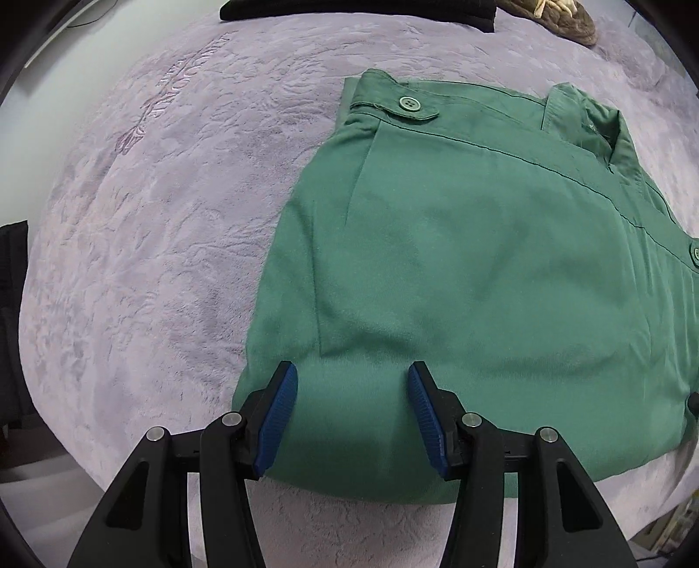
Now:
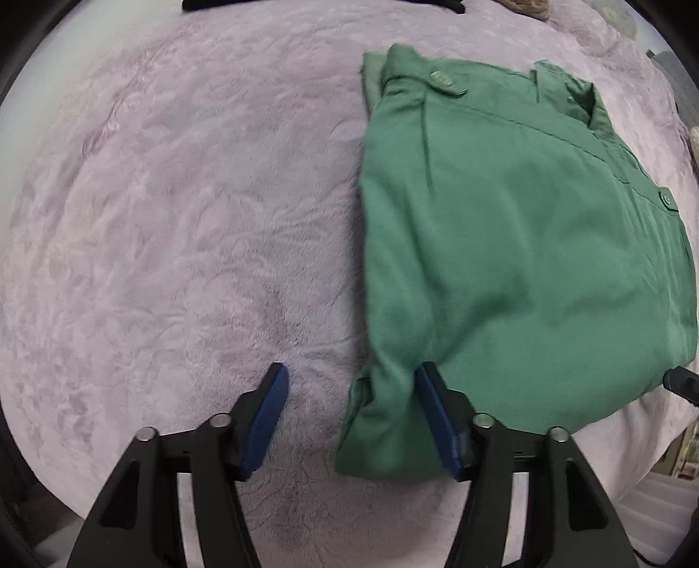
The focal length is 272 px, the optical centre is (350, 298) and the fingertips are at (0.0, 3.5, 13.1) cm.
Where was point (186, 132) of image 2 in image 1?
[189, 148]
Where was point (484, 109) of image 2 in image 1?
[454, 135]
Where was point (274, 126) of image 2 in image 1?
[250, 151]
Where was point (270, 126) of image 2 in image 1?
[247, 150]
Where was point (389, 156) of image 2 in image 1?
[310, 188]
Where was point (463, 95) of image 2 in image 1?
[430, 120]
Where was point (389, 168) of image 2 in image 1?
[305, 200]
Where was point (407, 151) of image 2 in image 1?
[332, 183]
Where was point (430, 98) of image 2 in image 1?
[386, 126]
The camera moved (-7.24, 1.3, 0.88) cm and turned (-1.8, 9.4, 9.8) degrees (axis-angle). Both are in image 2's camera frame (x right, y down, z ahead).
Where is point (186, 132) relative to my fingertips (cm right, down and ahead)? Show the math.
In image 1: (189, 148)
Lens distortion: too large to triangulate
Depth by eye ≈ 13.9 cm
Right of the camera ≈ -11.6 cm
Down from the camera ≈ -11.7 cm
Offset = (right, down, depth) − fingertips = (-11.6, -11.7, 13.9) − (0.0, 3.5, 13.1) = (-11.6, -15.2, 0.8) cm
Between the fingers? no
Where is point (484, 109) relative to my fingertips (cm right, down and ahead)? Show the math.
In image 1: (454, 135)
Lens distortion: too large to triangulate
Depth by eye ≈ 15.6 cm
Right of the camera ≈ 10.6 cm
Down from the camera ≈ -14.8 cm
Offset = (right, down, depth) − fingertips = (10.6, -14.8, 15.6) − (0.0, 3.5, 13.1) = (10.6, -18.3, 2.5) cm
Between the fingers? no
